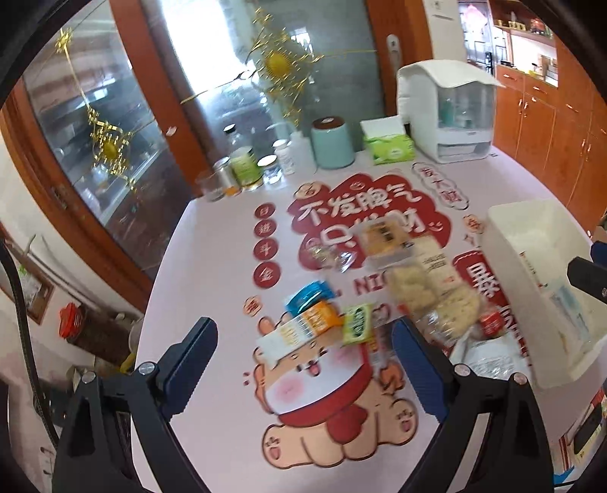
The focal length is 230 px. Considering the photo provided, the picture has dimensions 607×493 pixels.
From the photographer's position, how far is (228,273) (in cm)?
45.6

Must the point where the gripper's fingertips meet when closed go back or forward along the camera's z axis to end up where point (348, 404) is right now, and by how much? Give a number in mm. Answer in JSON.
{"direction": "forward", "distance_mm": 123}

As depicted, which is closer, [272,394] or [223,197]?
[272,394]

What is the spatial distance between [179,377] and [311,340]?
10.82 inches

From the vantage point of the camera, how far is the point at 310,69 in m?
0.50

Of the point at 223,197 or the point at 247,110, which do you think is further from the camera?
the point at 223,197

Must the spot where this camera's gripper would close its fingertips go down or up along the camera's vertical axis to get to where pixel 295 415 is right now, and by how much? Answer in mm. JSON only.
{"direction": "down", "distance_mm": 174}

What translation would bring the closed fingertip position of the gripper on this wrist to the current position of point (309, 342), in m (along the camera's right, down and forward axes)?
(0.011, 0.090, 0.194)

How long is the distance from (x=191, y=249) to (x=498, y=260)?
25.80 inches

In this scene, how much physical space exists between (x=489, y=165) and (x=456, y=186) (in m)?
0.21

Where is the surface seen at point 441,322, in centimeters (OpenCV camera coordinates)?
(18.4, 8.6, 26.0)

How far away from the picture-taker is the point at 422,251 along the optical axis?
361mm

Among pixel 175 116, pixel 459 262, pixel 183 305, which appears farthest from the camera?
pixel 175 116

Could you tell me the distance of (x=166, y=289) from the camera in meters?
0.47

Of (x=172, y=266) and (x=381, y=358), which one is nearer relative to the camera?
(x=381, y=358)

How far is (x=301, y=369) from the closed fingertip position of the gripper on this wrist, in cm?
21.1

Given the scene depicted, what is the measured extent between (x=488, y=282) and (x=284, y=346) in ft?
1.14

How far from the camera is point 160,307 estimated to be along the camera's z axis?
1.446 ft

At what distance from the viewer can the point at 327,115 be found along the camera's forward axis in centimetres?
61.1

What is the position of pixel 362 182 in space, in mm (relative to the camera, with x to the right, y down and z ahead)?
(153, -187, 552)

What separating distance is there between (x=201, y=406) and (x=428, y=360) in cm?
35.3

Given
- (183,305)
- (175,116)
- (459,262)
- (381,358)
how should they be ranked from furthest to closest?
(175,116) → (183,305) → (459,262) → (381,358)

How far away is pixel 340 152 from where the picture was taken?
58.2cm

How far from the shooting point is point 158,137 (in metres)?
0.60

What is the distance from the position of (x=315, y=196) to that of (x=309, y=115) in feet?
0.92

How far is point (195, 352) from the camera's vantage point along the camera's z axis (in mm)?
85

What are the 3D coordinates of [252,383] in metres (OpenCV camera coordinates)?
(-0.072, 0.185, 0.300)
